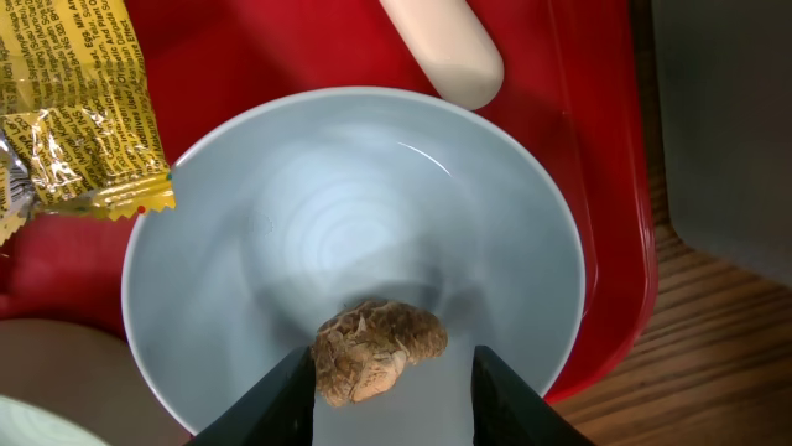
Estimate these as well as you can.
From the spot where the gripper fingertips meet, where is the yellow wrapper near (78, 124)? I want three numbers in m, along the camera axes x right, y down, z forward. (-0.063, -0.054, -0.016)
